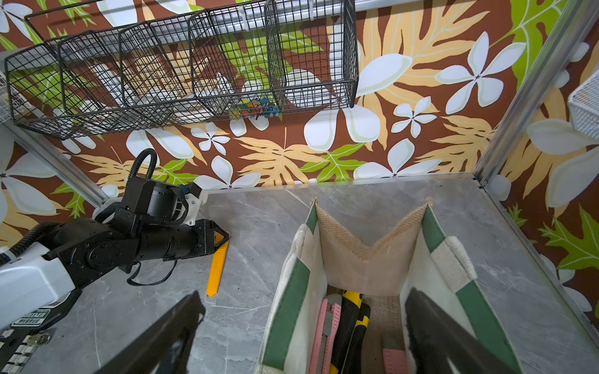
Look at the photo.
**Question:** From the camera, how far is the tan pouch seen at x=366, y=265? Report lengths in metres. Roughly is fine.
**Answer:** Somewhere near 0.24 metres.

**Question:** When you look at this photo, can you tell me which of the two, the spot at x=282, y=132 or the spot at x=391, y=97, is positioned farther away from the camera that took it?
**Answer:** The spot at x=282, y=132 is deeper.

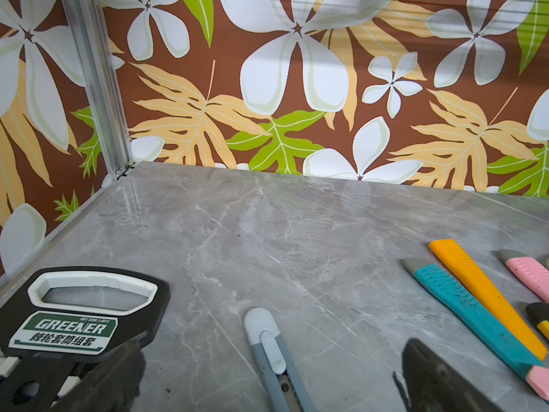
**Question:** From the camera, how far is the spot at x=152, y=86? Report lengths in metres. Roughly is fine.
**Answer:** Somewhere near 0.46 metres.

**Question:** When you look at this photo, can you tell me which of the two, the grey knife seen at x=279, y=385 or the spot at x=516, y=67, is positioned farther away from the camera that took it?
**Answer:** The spot at x=516, y=67 is deeper.

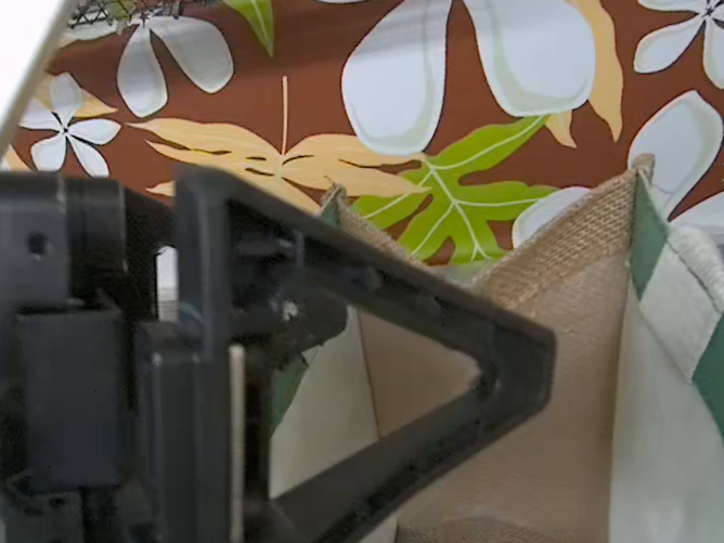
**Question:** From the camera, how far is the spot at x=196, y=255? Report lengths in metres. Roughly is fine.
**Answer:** Somewhere near 0.10 metres.

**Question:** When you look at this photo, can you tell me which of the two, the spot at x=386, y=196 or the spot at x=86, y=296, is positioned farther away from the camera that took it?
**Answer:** The spot at x=386, y=196 is deeper.

